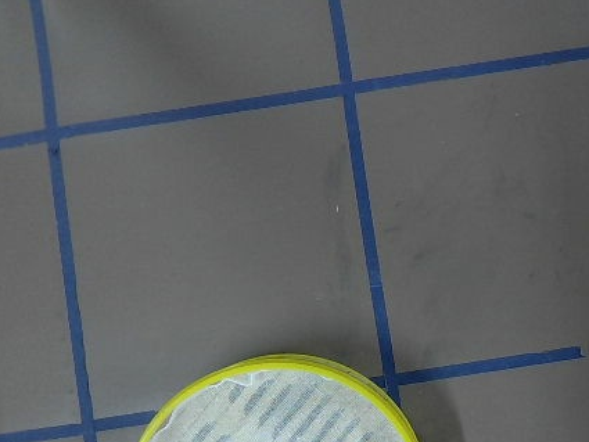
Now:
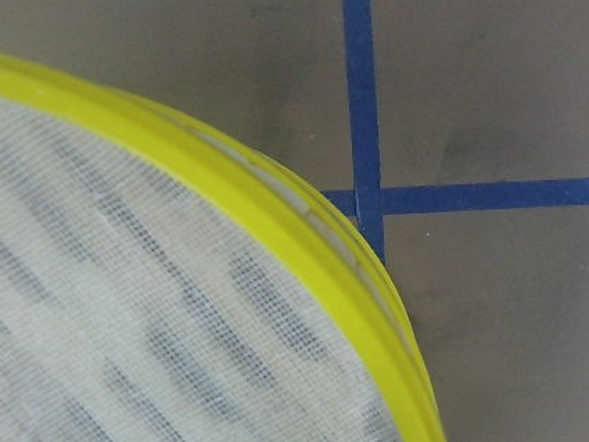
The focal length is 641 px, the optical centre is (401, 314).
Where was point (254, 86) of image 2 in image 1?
[334, 335]
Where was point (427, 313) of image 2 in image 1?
[424, 432]
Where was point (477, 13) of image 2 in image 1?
[431, 293]
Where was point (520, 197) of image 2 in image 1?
[462, 371]
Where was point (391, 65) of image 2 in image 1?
[395, 319]
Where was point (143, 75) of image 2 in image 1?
[285, 335]
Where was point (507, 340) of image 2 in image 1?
[466, 441]
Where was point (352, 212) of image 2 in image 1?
[383, 386]
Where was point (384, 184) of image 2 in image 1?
[397, 372]
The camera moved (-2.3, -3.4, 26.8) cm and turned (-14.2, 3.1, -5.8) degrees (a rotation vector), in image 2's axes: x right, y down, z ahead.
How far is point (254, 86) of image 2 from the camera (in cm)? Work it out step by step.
In image 1: (334, 335)
Lens distortion: small
Without the rotation = (334, 335) rotated by (14.2, -3.1, 5.8) degrees = (303, 165)
Shift in y = 165 − 86 = 79 px
Pixels from centre = 165 − 314 = -149 px
Depth = (focal length × move down − pixels from centre × move ahead) / shift = (641 × (-3.4) − (-149) × 26.8) / 79 = (-2179.4 − (-3993.2)) / 79 = 1813.8 / 79 = 23.0 cm
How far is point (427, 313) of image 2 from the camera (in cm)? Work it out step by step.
In image 1: (424, 432)
Lens distortion: small
Without the rotation = (424, 432) rotated by (14.2, -3.1, 5.8) degrees = (385, 272)
Shift in x = 385 − 427 = -42 px
Pixels from centre = 385 − 401 = -16 px
Depth = (focal length × move right − pixels from centre × move ahead) / shift = (641 × (-2.3) − (-16) × 26.8) / (-42) = (-1474.3 − (-428.8)) / (-42) = -1045.5 / (-42) = 24.9 cm
